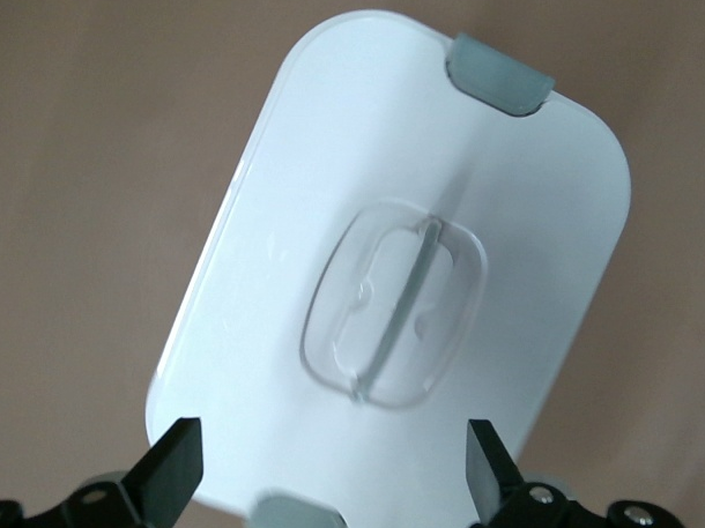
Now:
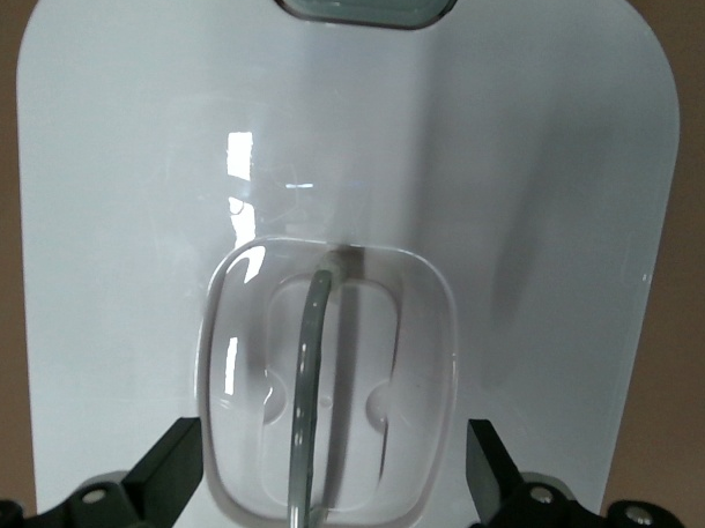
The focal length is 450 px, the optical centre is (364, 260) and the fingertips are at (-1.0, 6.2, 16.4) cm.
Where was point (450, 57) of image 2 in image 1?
[526, 137]
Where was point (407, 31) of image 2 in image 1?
[509, 116]
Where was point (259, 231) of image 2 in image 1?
[391, 194]
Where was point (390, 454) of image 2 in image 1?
[418, 356]
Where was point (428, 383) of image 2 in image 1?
[453, 318]
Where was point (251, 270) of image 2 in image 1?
[376, 215]
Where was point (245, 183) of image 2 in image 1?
[393, 165]
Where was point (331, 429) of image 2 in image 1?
[389, 326]
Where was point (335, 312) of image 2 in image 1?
[417, 254]
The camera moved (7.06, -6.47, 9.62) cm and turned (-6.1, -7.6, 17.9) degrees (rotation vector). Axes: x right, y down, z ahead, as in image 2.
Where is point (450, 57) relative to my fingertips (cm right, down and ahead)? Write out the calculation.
Same point in image 1: (526, 137)
Lens distortion: small
Corrected for the turn = (526, 137) rotated by (6.1, 7.6, -17.9) degrees = (546, 17)
Parallax in x = 546 - 450 = 96 px
Pixels from centre = 546 - 364 = 182 px
Depth = (focal length × move right - pixels from centre × move ahead) / parallax = (450 × 7.06 - 182 × 9.62) / 96 = (3177 - 1750.84) / 96 = 1426.16 / 96 = 14.9 cm
Right of the camera = (x - centre x) × depth / focal length = (450 - 364) × 14.9 / 450 = 2.8 cm
Down from the camera = (y - centre y) × depth / focal length = (57 - 260) × 14.9 / 450 = -6.7 cm
From the fingertips = (right, down, depth) - fingertips = (2.8, -6.7, 14.9) - (-1.0, 6.2, 16.4) = (3.8, -12.9, -1.5) cm
Between the fingers? no
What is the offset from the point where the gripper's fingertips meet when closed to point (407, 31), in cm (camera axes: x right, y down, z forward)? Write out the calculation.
Same point in image 1: (509, 116)
Lens distortion: small
Corrected for the turn = (509, 116) rotated by (6.1, 7.6, -17.9) degrees = (521, 1)
Parallax in x = 521 - 407 = 114 px
Pixels from centre = 521 - 364 = 157 px
Depth = (focal length × move right - pixels from centre × move ahead) / parallax = (450 × 7.06 - 157 × 9.62) / 114 = (3177 - 1510.34) / 114 = 1666.66 / 114 = 14.6 cm
Right of the camera = (x - centre x) × depth / focal length = (407 - 364) × 14.6 / 450 = 1.4 cm
Down from the camera = (y - centre y) × depth / focal length = (31 - 260) × 14.6 / 450 = -7.4 cm
From the fingertips = (right, down, depth) - fingertips = (1.4, -7.4, 14.6) - (-1.0, 6.2, 16.4) = (2.4, -13.6, -1.8) cm
Between the fingers? no
